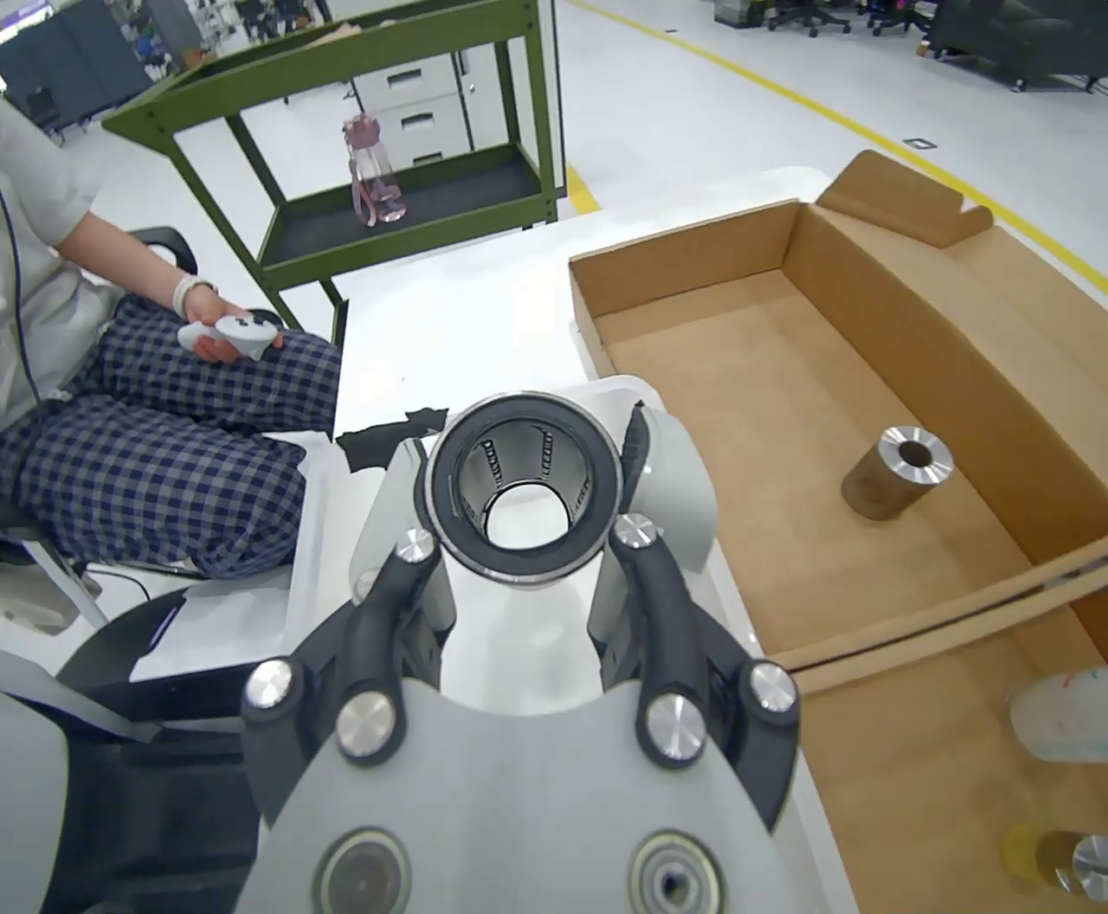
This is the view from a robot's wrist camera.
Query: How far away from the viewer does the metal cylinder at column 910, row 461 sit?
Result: ~0.223 meters
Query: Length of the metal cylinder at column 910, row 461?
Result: ~0.061 meters
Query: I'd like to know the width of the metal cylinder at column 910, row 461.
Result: ~0.036 meters
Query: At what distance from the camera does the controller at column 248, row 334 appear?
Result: ~0.518 meters
